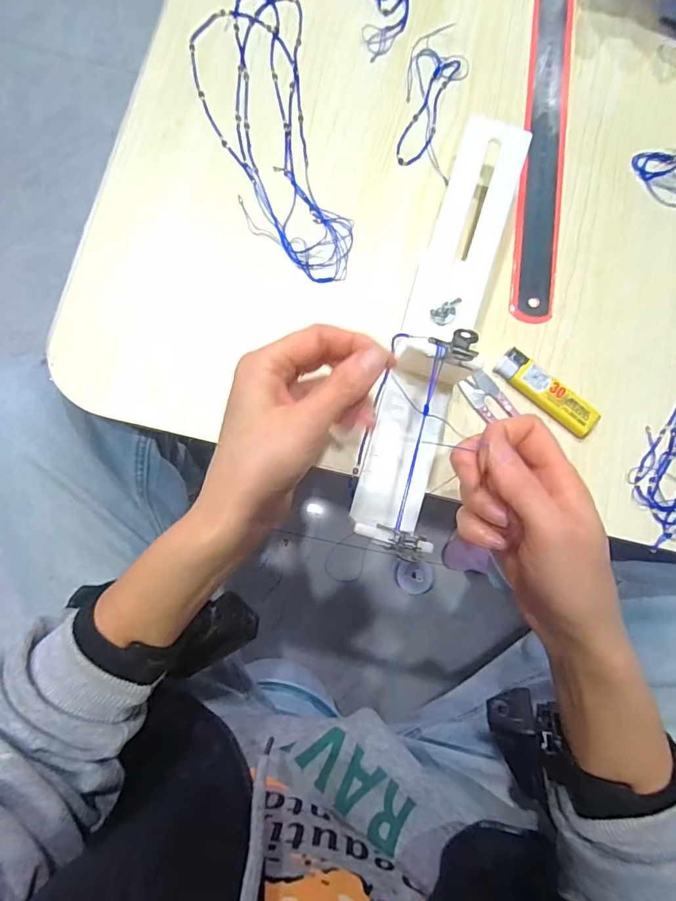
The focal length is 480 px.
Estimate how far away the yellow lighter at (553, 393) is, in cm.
35.0
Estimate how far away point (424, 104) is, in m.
0.381
